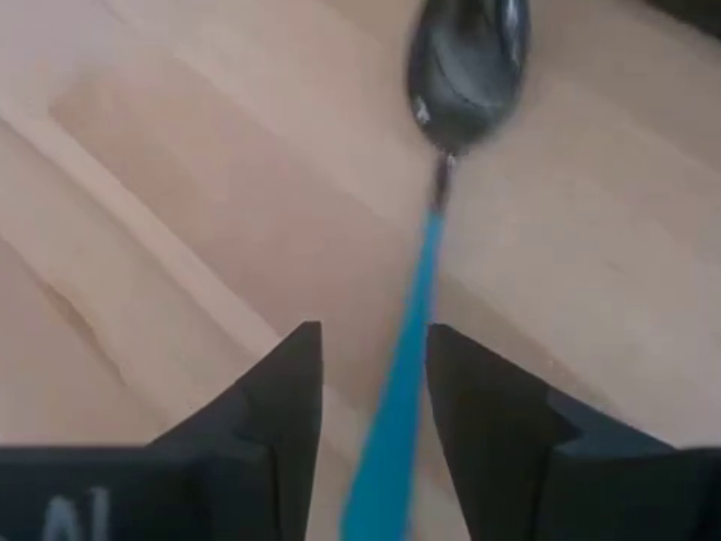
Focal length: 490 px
Distance from the fingertips to the blue handle at pixel (377, 504): 0.052 m.
